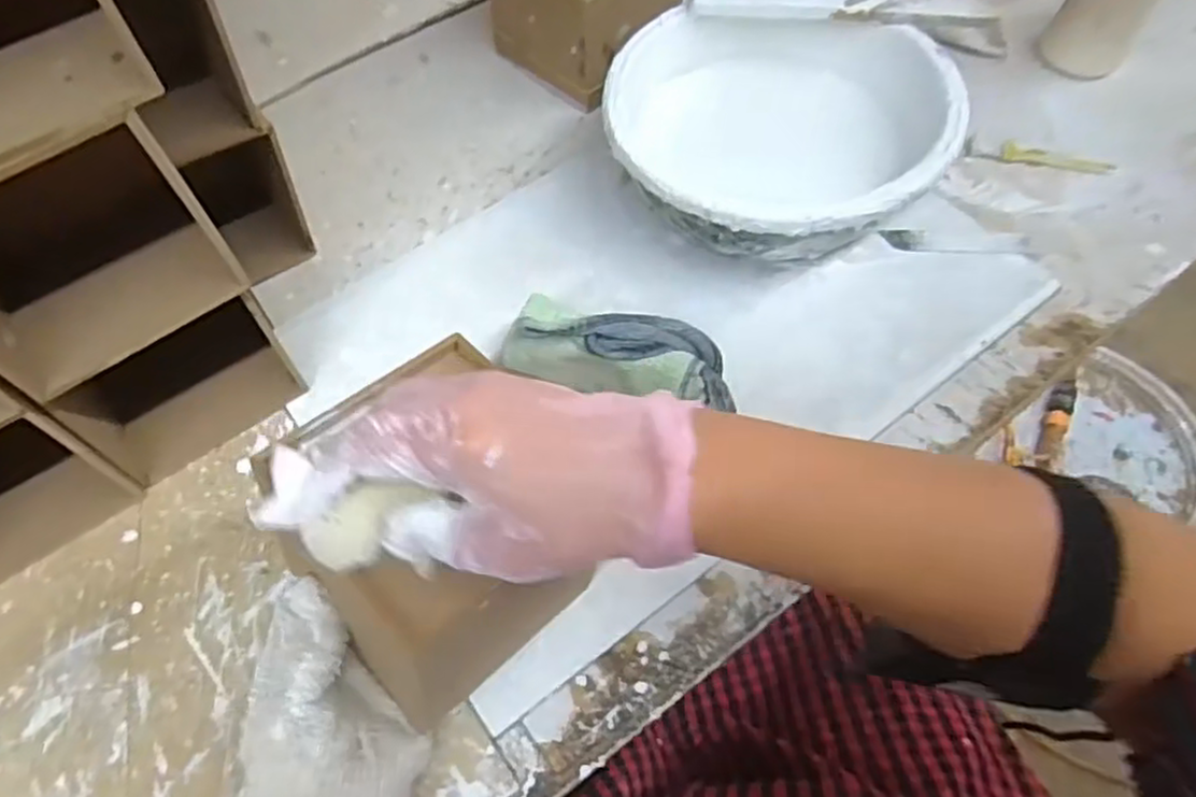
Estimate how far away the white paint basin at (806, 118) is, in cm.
51.0
